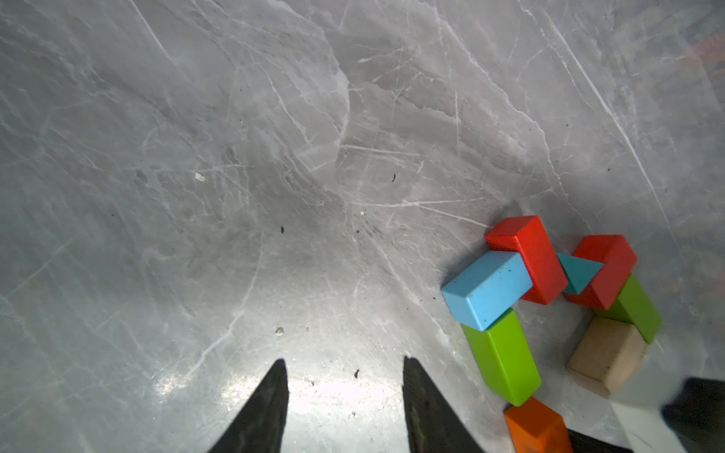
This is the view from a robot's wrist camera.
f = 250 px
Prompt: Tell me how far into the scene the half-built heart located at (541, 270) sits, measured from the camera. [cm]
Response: 19.3 centimeters.

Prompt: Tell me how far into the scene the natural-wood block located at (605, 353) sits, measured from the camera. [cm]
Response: 22.3 centimeters.

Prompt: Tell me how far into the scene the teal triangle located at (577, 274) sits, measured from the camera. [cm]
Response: 20.4 centimeters.

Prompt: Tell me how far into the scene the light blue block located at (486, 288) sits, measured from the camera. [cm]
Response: 17.9 centimeters.

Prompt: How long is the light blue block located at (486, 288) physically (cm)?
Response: 6.4 centimeters.

